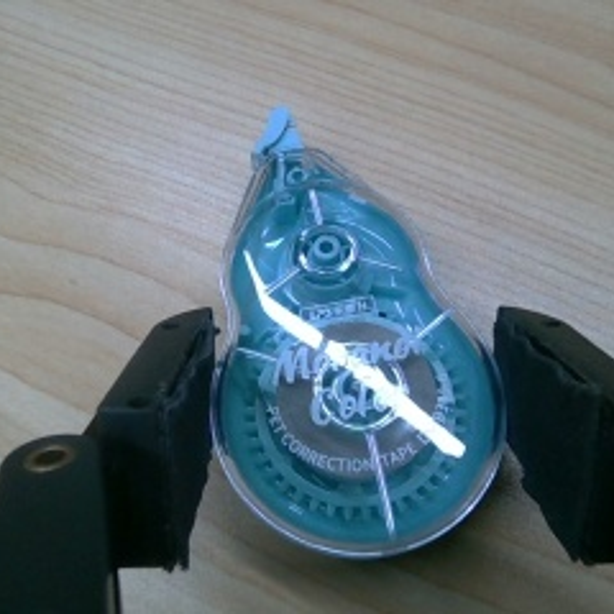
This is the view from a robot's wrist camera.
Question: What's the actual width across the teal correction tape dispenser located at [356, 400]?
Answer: Something like 3.9 centimetres.

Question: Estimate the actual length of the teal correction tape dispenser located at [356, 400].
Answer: That's around 5.6 centimetres.

